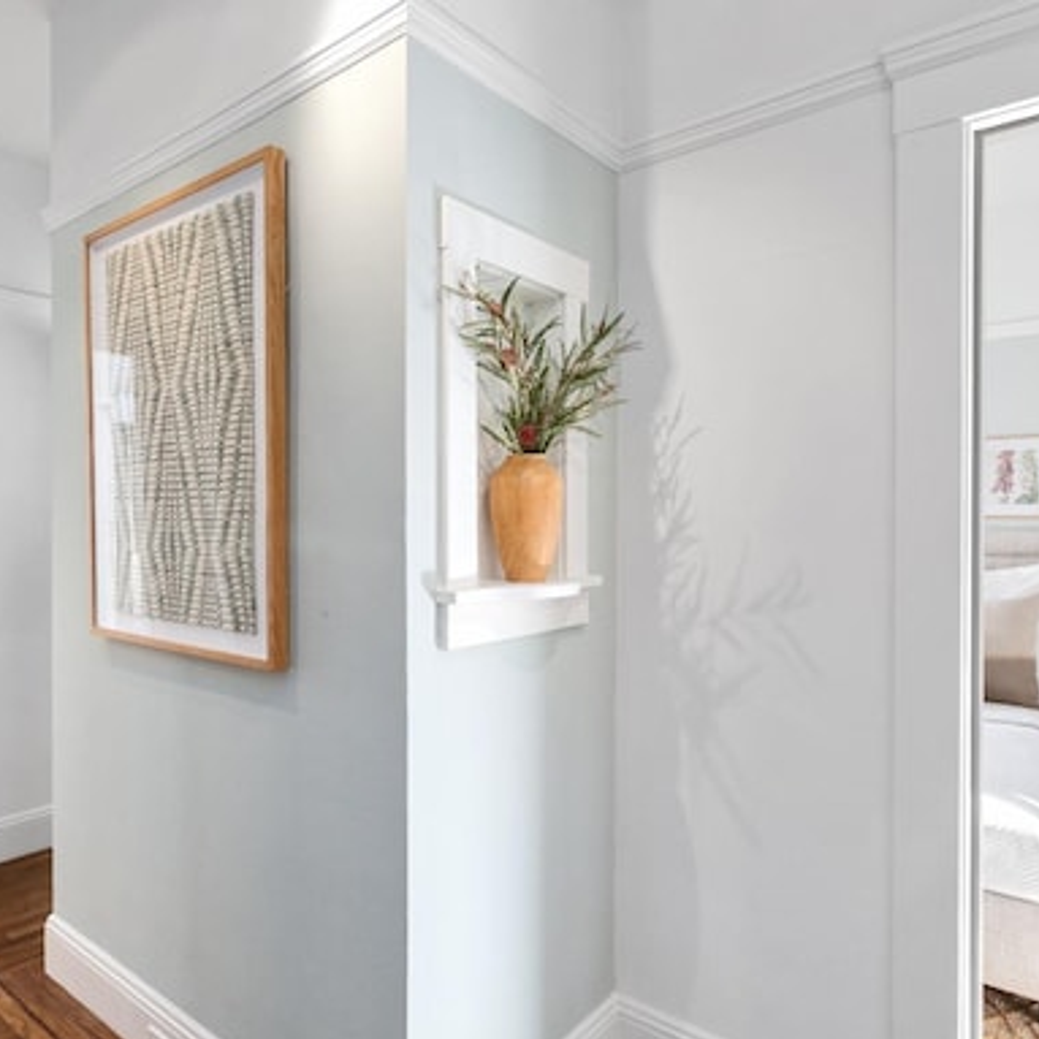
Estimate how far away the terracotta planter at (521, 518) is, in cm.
158.6
